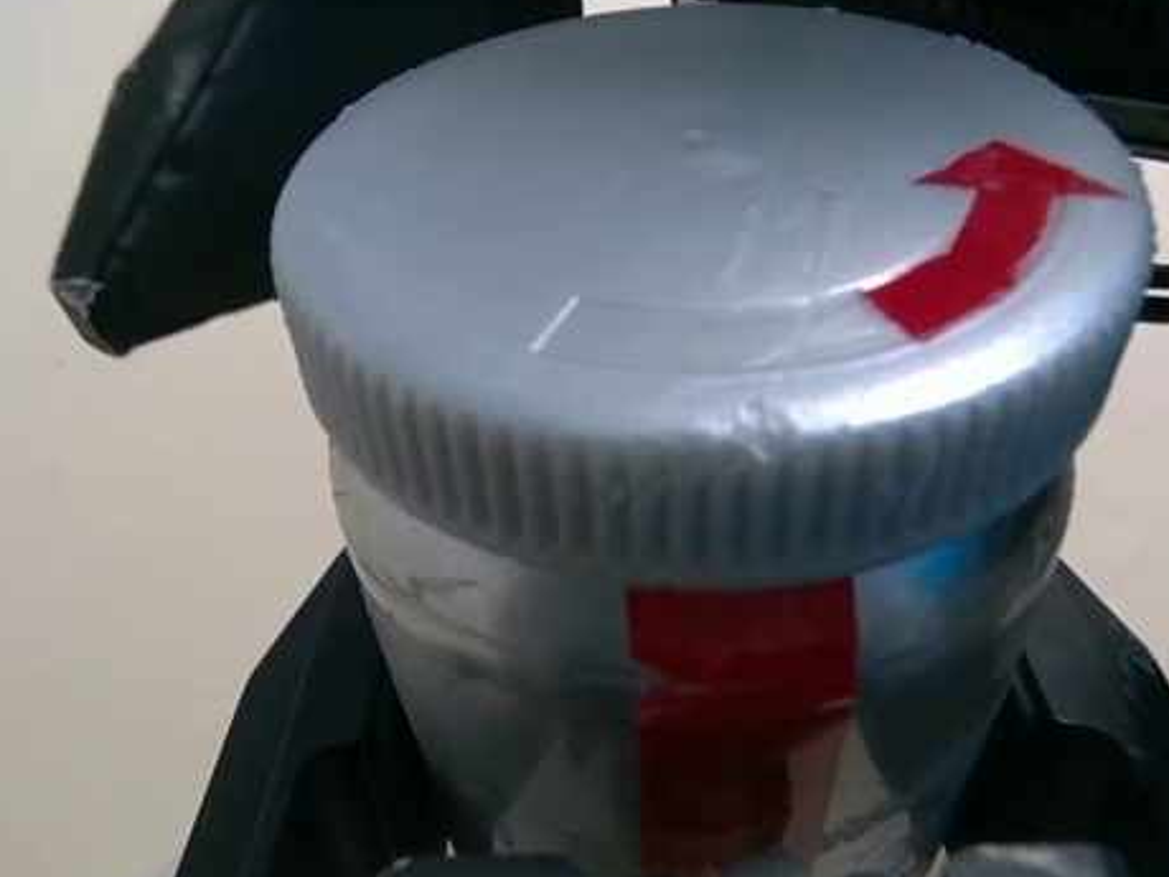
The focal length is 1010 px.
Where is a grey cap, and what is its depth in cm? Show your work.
Location: (733, 296)
Edge pixels: (280, 294), (1139, 294)
Size in the image = 1139 - 280 = 859 px
Actual size: about 5.4 cm
Depth = focal length * actual size / size in the image = 1010 * 5.4 / 859 = 6.3 cm
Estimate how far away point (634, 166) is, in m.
0.069
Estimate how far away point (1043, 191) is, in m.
0.065
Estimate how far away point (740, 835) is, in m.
0.076
